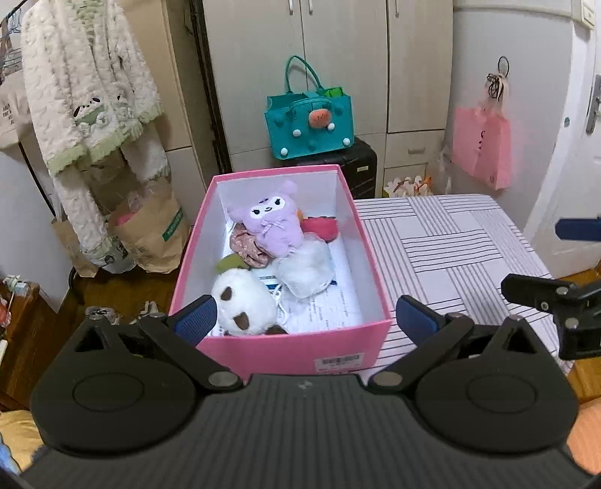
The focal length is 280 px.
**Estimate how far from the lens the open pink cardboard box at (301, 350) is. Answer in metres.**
0.236 metres.

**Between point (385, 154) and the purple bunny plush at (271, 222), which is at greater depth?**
Point (385, 154).

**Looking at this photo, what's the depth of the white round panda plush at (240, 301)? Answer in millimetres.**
298 millimetres.

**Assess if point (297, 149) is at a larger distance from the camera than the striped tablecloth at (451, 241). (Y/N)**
Y.

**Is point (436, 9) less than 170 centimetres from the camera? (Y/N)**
Y.

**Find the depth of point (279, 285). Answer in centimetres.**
36.3 centimetres.

